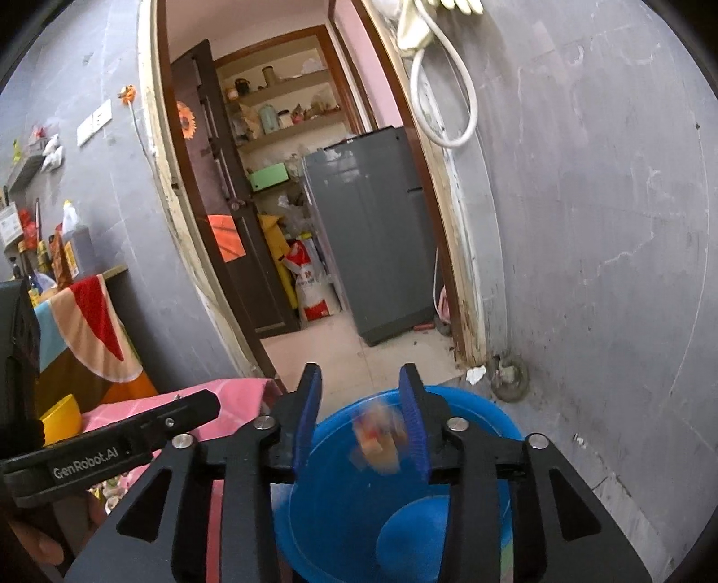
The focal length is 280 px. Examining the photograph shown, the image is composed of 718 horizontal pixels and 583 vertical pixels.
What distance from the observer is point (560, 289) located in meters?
0.502

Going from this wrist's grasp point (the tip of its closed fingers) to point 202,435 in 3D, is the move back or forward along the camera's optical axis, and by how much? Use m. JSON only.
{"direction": "forward", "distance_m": 0.097}

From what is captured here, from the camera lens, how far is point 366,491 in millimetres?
357

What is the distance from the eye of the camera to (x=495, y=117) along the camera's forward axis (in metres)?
0.485

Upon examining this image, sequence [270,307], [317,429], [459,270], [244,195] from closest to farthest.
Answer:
[317,429]
[459,270]
[244,195]
[270,307]

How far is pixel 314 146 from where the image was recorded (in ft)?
5.630

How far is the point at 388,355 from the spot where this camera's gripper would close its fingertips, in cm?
102.1

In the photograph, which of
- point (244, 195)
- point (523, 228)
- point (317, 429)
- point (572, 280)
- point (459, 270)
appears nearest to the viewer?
point (317, 429)

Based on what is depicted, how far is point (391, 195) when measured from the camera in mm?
1011

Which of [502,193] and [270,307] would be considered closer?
[502,193]

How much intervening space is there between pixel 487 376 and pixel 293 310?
1.147 metres

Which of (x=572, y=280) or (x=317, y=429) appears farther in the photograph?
(x=572, y=280)

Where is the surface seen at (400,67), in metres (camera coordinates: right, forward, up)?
(0.120, 0.537, 0.625)

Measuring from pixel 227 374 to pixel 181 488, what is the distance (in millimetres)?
812

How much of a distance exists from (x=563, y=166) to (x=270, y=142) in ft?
6.031

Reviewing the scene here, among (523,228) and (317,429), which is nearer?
(317,429)

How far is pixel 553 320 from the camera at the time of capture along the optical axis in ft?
1.816

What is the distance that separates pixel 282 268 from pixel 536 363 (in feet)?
4.513

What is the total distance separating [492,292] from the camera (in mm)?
767

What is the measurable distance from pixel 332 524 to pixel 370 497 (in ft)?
0.331

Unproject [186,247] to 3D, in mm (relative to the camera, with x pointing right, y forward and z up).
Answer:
(-449, 624, 137)

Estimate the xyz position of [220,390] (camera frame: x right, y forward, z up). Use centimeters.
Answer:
(-17.0, 30.1, -11.3)

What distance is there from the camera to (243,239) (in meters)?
1.397

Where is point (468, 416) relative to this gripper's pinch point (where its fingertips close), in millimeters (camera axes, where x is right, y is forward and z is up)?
(127, 146, -97)

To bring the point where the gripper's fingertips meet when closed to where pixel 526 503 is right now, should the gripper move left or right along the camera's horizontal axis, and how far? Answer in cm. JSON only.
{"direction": "right", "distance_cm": 4.5}

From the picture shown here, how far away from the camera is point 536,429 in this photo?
1.935ft

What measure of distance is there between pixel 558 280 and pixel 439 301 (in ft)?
2.102
